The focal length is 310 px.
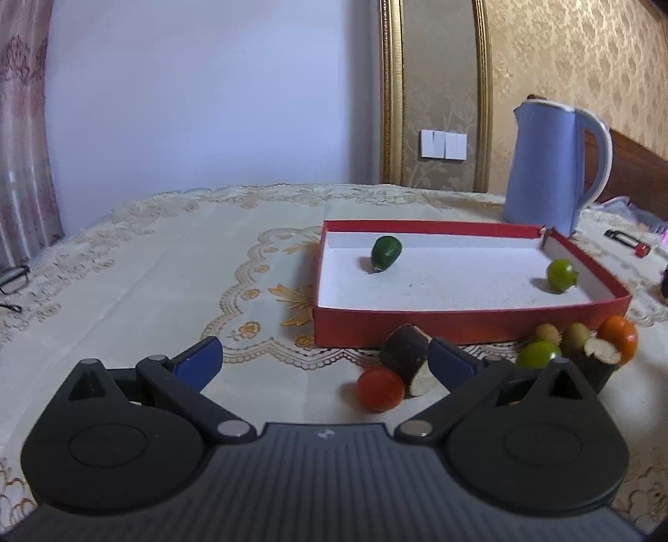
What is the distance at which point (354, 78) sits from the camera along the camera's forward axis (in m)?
0.891

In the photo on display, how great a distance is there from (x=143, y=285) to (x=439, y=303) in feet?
1.005

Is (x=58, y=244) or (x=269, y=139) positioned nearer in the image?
(x=58, y=244)

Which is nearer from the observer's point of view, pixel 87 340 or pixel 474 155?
pixel 87 340

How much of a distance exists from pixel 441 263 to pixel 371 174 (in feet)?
2.464

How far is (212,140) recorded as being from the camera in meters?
0.913

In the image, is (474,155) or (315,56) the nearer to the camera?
(315,56)

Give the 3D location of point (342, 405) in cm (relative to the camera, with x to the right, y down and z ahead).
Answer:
(1.0, 8.5, 17.3)

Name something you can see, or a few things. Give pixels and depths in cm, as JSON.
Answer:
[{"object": "red tomato", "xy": [381, 389], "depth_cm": 16.3}, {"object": "worktop", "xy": [146, 259], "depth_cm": 36.6}, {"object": "blue kettle", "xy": [543, 167], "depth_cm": 41.0}, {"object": "dark green fruit", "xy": [386, 252], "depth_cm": 31.8}, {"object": "shallow red box", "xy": [420, 321], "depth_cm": 21.1}]

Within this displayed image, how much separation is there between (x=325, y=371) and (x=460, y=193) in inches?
25.00

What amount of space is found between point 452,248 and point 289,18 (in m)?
0.919

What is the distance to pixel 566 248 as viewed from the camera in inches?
12.67

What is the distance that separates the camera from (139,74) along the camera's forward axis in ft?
2.527

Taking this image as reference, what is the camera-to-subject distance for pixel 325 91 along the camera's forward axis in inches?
35.46

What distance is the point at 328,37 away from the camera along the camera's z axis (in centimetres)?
82.1

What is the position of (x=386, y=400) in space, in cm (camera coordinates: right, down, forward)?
(3.4, 7.7, 16.1)

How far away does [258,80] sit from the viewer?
2.813ft

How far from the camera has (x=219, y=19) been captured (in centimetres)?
74.3
